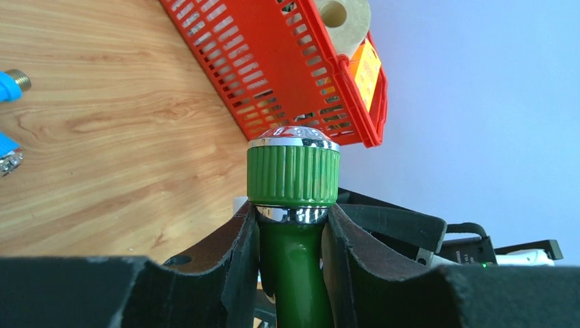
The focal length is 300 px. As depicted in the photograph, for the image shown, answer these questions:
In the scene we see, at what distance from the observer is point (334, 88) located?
44.2cm

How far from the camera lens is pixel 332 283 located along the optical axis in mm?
108

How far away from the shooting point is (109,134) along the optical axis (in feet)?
1.140

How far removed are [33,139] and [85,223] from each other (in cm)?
9.5

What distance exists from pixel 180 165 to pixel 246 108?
0.169 meters

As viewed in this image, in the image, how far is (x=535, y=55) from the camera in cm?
60.4

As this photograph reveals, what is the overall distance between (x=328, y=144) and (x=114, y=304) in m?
0.088

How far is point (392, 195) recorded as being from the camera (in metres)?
0.801

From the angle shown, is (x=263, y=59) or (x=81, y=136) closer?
(x=81, y=136)

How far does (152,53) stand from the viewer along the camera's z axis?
0.433 metres

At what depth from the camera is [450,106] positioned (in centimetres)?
69.2

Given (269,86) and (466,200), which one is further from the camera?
(466,200)

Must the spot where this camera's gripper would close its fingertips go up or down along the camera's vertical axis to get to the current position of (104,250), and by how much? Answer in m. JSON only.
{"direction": "down", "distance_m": 0.072}

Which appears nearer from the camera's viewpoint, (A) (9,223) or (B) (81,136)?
(A) (9,223)

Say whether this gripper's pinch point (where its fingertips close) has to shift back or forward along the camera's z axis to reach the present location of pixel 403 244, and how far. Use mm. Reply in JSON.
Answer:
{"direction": "forward", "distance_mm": 55}

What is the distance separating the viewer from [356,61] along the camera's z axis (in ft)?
1.693

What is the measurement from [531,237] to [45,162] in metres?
0.910

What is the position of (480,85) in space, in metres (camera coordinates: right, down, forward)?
(0.415, -0.184, 0.657)

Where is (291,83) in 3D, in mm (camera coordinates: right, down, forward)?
(-6, -133, 467)

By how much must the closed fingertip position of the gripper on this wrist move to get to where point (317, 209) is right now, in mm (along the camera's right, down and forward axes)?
(10, -2, -40)

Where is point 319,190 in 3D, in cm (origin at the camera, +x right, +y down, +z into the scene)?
(0.9, 0.9, 10.7)

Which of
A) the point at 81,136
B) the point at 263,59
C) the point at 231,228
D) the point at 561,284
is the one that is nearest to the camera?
the point at 561,284

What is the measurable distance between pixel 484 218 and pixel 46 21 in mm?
885

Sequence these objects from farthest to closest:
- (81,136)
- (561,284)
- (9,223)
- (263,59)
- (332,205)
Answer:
(263,59)
(81,136)
(9,223)
(332,205)
(561,284)

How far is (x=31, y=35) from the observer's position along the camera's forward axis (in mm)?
305

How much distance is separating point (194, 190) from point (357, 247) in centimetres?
39.0

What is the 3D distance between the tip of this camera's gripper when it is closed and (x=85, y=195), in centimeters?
27.3
